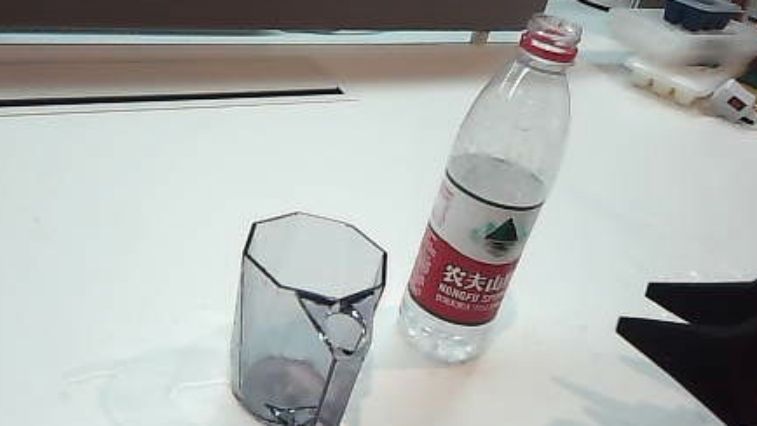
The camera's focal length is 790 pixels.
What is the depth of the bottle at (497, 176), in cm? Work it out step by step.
Physical size ≈ 22.9 cm
Edge pixels: (434, 356), (555, 17)
Apparent size = sqrt((555 - 434)^2 + (356 - 17)^2) = 360 px
Distance = focal length * physical size / apparent size = 790 * 22.9 / 360 = 50.3 cm
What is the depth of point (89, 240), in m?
0.57
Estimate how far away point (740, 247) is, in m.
0.78
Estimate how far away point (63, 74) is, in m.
0.79
